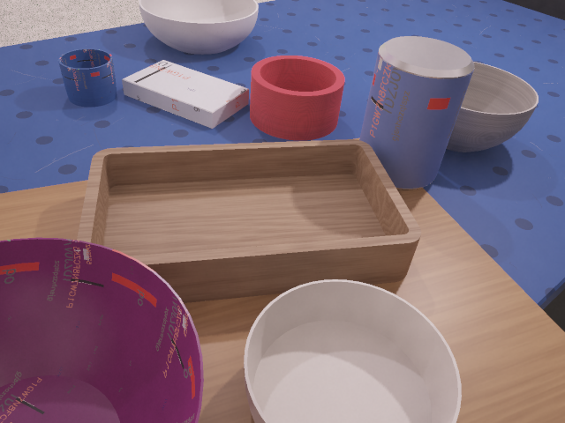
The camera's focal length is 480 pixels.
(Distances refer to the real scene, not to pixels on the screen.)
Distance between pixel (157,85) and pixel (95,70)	6.1 cm
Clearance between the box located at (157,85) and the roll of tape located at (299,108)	0.7 cm
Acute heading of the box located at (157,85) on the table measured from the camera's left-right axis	30°
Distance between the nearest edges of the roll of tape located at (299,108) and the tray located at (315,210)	6.5 cm
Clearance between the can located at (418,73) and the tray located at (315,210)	0.5 cm
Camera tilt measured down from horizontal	40°
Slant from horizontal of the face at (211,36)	75°
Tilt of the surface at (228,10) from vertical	29°
